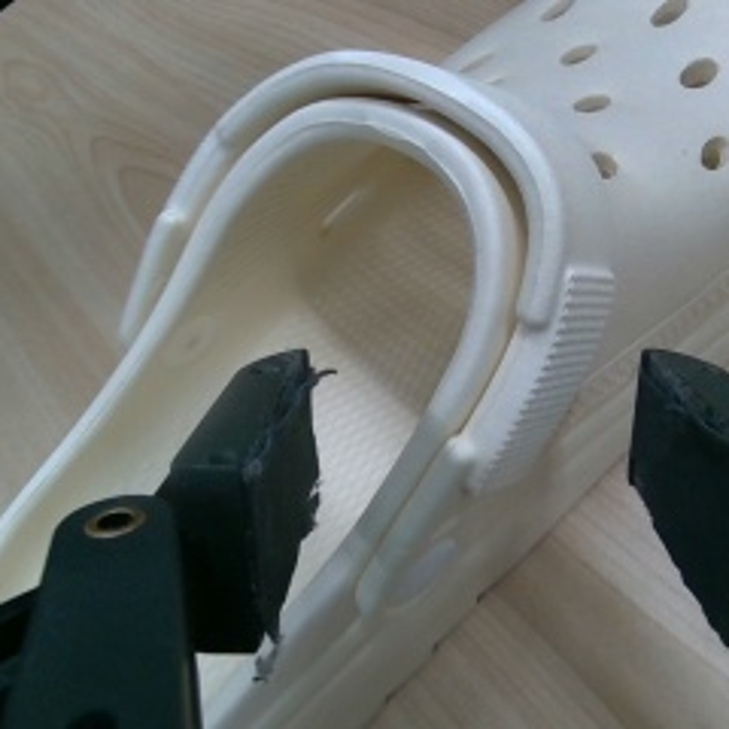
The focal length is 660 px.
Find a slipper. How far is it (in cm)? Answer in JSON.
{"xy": [478, 223], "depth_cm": 9.2}
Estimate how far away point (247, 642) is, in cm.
7.3
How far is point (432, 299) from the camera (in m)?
0.203
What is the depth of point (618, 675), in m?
0.147
